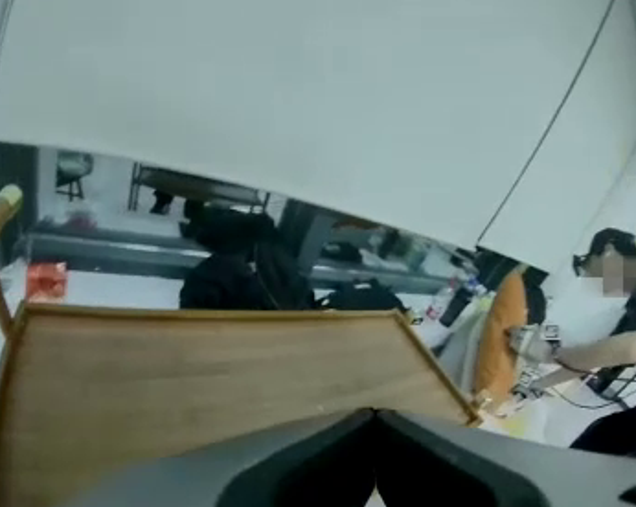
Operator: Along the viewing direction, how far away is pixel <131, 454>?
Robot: Roughly 20.6 cm
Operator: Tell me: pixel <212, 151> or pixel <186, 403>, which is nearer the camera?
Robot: Pixel <186, 403>
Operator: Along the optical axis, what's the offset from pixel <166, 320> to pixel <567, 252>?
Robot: Roughly 154.2 cm
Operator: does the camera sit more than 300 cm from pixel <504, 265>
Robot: Nope
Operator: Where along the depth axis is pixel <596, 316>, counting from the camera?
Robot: Roughly 176.2 cm
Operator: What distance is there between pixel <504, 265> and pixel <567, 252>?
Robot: Roughly 82.4 cm
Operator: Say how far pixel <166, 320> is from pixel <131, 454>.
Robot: Roughly 17.4 cm
